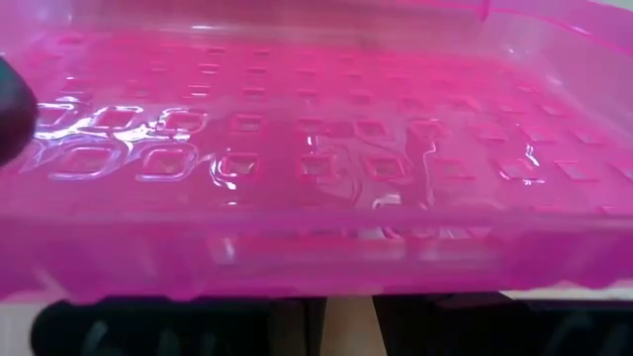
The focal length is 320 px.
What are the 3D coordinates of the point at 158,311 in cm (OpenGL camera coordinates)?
(-1.8, -1.5, -3.5)

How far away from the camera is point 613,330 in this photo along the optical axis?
1.41 inches

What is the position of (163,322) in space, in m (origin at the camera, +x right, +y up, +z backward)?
(-0.017, -0.016, -0.035)

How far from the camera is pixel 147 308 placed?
3.6 centimetres

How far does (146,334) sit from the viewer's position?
36mm

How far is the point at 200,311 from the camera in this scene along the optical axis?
36mm

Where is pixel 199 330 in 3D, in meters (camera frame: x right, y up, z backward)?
(-0.013, -0.017, -0.036)

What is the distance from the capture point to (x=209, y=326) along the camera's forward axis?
0.036 metres

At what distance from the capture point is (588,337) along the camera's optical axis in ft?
0.118

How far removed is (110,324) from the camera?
3.5 centimetres

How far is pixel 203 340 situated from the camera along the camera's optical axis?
0.119ft

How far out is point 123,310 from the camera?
0.115 ft
